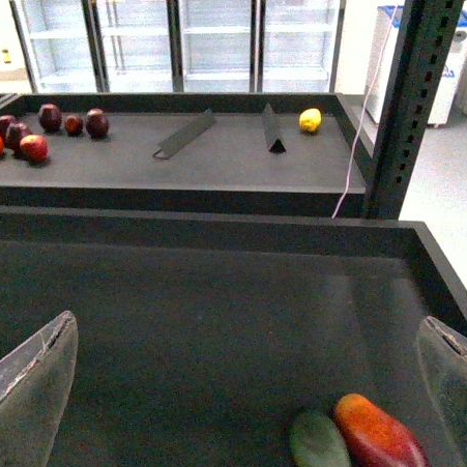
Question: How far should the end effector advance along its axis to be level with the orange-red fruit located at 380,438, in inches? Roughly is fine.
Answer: Still 8 in.

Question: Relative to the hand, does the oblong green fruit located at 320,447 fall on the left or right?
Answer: Hmm, right.

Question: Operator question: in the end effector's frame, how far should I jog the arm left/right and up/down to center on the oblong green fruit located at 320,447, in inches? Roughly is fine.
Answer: To line the gripper up with the oblong green fruit located at 320,447 in its own frame, it should move 4 in right and 14 in down.

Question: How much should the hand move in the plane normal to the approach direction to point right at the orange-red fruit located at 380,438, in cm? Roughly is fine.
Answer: To line the gripper up with the orange-red fruit located at 380,438 in its own frame, it should move 18 cm right and 35 cm down.

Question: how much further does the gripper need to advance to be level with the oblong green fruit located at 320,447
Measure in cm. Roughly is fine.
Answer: Roughly 20 cm.

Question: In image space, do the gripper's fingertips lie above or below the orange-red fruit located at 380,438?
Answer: In the image, the gripper's fingertips are above the orange-red fruit located at 380,438.

